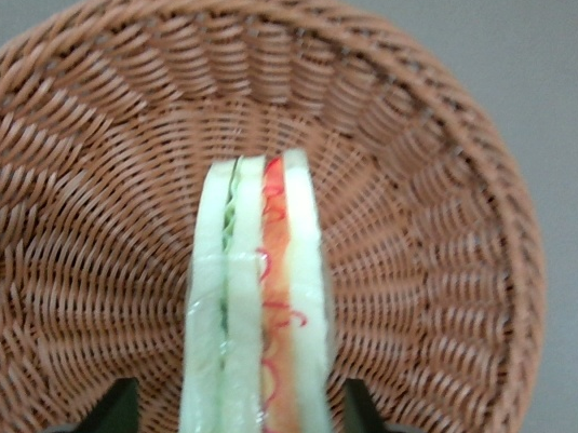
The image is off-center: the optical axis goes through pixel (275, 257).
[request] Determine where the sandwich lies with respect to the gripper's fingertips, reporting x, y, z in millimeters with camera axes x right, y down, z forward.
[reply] [6, -32, -21]
